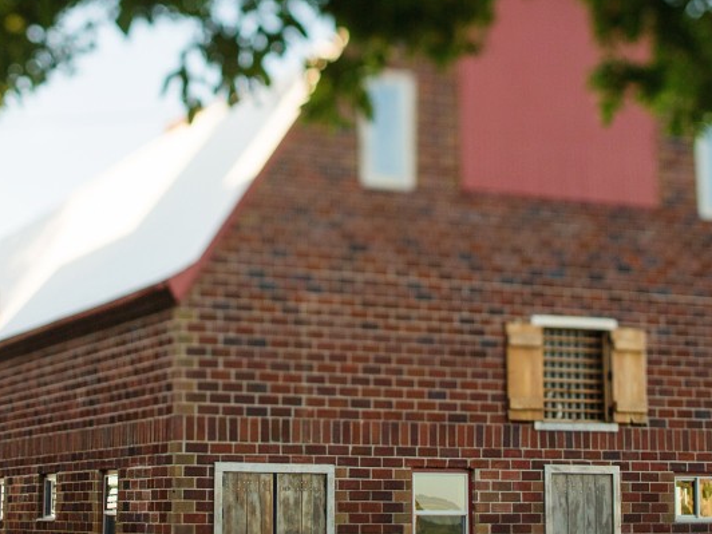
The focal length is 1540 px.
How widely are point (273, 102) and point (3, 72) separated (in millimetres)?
6030

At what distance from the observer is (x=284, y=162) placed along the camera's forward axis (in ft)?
53.8

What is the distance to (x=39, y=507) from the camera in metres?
19.5

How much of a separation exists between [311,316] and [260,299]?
0.59 metres

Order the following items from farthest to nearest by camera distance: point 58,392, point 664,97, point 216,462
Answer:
point 58,392, point 216,462, point 664,97

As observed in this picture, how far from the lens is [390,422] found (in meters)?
16.6

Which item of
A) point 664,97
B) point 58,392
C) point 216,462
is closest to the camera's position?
point 664,97

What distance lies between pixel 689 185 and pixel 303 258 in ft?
16.4

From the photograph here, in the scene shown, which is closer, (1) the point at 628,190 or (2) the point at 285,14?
(2) the point at 285,14

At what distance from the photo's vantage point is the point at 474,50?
36.6 ft

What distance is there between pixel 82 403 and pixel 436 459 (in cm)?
445

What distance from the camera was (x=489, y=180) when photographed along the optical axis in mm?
17269

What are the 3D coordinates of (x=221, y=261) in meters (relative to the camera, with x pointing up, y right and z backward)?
(0.06, -1.41, -16.12)

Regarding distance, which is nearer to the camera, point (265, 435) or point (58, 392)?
point (265, 435)

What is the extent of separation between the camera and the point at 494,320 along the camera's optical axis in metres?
17.3

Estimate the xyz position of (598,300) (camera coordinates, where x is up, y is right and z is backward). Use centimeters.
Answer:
(-39, 279, -1789)

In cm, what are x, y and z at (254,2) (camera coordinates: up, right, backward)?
(187, -72, -1095)

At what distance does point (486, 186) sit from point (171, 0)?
7035 millimetres

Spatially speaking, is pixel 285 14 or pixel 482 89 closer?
pixel 285 14

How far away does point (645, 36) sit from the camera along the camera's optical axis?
12.1 m

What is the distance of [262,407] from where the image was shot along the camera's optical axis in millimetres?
16035

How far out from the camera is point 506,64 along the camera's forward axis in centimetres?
1695

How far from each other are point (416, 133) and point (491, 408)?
3.15 metres
